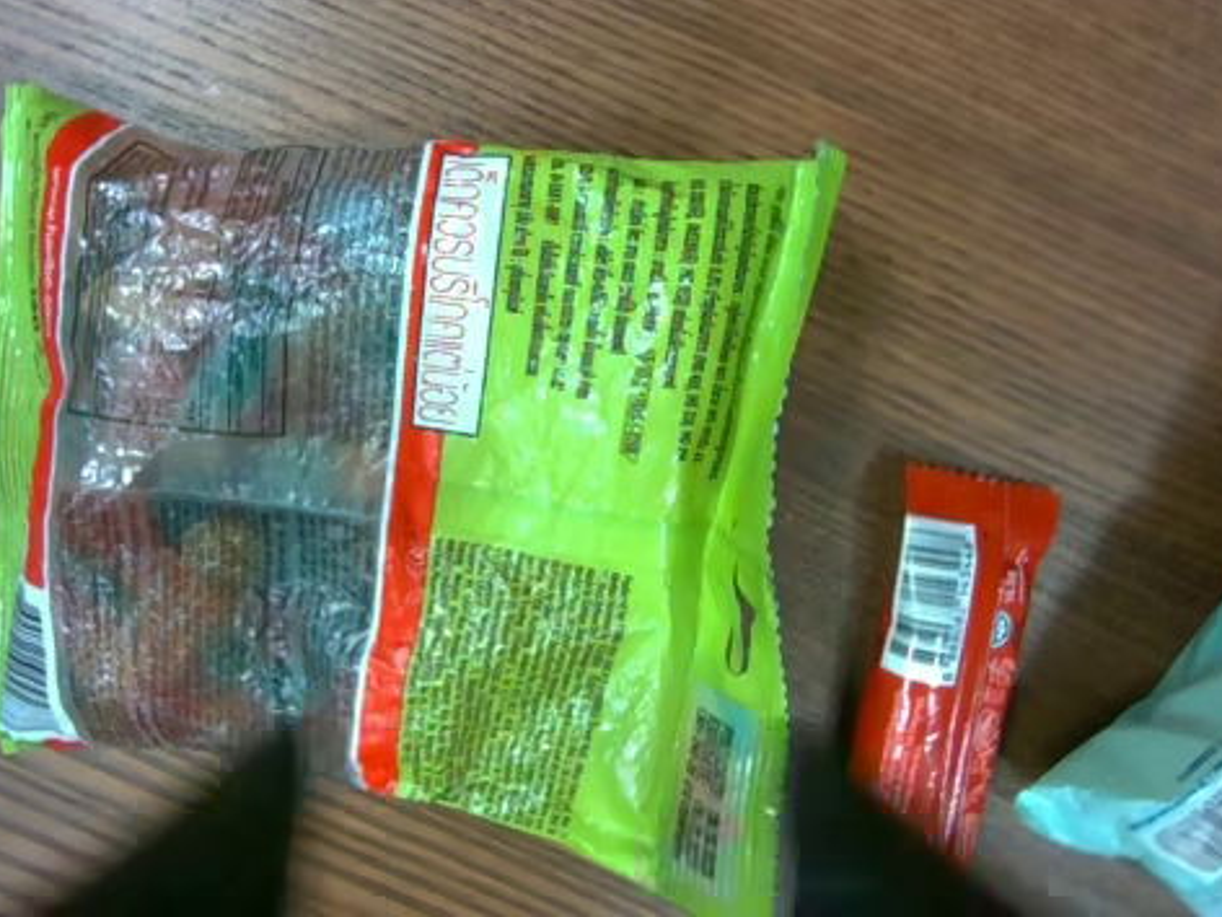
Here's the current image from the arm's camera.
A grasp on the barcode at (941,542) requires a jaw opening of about 1.4 centimeters.
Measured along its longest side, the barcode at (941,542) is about 3.3 centimeters.
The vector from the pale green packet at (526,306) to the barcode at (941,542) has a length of 9.5 centimeters.
